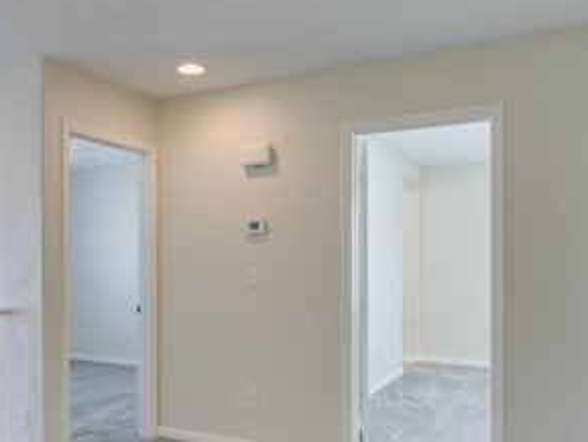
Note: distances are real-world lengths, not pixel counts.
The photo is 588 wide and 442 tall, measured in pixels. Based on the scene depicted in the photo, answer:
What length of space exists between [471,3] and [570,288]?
4.86 ft

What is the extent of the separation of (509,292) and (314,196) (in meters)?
1.26

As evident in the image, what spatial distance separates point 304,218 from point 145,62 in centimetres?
135

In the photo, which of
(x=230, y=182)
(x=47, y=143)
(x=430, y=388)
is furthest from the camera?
(x=430, y=388)

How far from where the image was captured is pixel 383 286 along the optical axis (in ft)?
20.1

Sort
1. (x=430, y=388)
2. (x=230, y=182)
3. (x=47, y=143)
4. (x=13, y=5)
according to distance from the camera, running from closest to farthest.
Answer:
(x=13, y=5)
(x=47, y=143)
(x=230, y=182)
(x=430, y=388)

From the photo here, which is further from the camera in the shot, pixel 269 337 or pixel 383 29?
pixel 269 337

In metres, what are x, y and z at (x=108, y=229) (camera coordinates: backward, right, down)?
(-7.46, -2.42, 0.12)

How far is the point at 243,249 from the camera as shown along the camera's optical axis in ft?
12.9

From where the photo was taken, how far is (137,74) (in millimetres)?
3715

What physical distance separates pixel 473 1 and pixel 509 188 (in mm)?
994

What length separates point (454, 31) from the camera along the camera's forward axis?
3.20m

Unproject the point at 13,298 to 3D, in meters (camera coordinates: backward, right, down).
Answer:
(-3.35, -1.68, 0.46)

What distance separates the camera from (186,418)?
4060mm

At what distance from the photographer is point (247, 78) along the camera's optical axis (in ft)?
12.7

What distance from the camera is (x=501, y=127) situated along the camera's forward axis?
3.33 m

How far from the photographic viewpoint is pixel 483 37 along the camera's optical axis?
3305mm

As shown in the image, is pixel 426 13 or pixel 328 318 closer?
pixel 426 13

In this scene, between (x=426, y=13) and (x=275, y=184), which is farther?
(x=275, y=184)

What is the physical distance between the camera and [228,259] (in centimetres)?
398

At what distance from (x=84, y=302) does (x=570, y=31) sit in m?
6.39

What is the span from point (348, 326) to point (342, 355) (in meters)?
0.18

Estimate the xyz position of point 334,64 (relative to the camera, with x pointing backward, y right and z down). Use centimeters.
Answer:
(-366, 23, -93)
